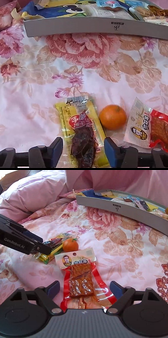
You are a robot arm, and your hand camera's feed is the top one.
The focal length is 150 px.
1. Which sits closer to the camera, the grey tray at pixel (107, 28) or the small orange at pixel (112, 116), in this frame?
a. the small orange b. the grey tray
a
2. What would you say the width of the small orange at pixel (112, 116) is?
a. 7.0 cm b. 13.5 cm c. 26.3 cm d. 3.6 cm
d
